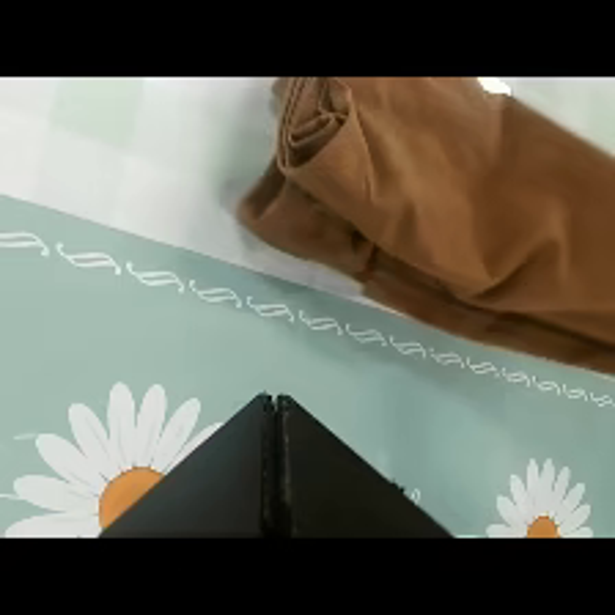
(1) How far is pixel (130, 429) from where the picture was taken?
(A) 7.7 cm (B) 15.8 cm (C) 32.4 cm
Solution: C
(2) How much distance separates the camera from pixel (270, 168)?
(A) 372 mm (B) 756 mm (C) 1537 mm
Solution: A
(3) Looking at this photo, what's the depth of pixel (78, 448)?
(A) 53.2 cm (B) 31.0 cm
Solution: B
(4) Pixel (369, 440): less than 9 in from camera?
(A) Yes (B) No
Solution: B
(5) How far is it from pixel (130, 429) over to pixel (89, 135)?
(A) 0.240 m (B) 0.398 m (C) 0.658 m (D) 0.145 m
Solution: D
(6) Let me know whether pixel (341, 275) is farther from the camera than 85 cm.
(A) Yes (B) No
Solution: B
